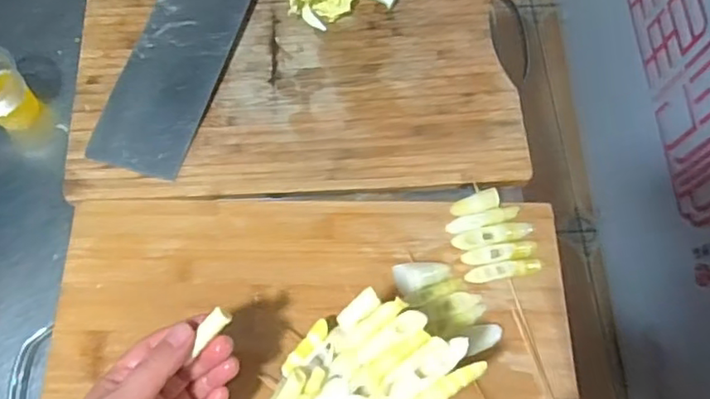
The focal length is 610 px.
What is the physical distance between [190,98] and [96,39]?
4.82 inches

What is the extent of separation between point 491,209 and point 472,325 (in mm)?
94

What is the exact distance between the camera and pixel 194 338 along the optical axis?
14.22 inches

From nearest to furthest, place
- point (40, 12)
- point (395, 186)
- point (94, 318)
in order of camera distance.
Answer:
point (94, 318), point (395, 186), point (40, 12)

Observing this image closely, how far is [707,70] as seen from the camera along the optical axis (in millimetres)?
969

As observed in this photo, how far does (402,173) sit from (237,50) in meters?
0.197

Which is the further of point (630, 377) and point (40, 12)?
point (630, 377)

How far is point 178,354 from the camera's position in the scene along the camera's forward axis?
0.352m

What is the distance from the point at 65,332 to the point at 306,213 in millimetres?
213

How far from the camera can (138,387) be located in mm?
335

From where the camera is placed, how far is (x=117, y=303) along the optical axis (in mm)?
469

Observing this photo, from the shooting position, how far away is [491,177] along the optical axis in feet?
1.695

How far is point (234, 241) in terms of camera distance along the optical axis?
19.38 inches

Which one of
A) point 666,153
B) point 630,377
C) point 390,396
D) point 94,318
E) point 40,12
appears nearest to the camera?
point 390,396

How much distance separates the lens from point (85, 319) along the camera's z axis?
465 millimetres

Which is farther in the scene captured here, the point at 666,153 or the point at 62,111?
the point at 666,153

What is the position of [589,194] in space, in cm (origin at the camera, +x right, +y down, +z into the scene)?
(51.3, -1.3, 139.5)

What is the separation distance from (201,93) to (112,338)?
22.3 cm

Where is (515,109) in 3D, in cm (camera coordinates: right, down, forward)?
(13.8, -7.8, 53.9)

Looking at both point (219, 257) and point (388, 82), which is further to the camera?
point (388, 82)

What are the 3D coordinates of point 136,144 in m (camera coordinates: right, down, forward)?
(-0.194, -0.049, 0.522)

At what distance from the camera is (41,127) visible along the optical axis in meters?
0.554

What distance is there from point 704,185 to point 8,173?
95.5 cm
